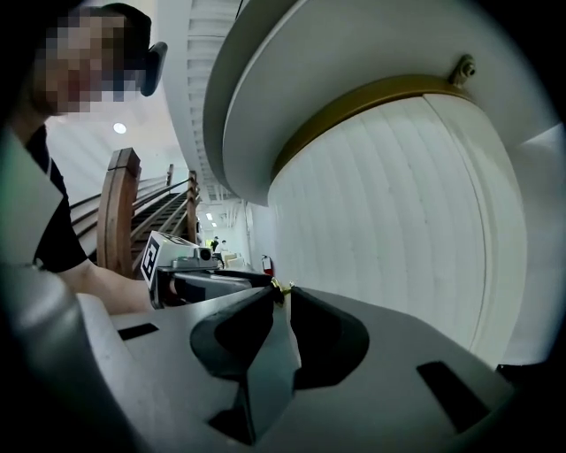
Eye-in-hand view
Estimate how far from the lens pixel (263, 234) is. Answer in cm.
220.6 cm
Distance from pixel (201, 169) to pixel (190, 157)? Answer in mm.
575 mm
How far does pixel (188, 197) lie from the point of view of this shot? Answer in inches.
92.1 in
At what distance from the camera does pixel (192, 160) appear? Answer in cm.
223.4 cm
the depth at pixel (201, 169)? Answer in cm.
269.6 cm
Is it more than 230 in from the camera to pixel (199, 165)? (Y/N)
N
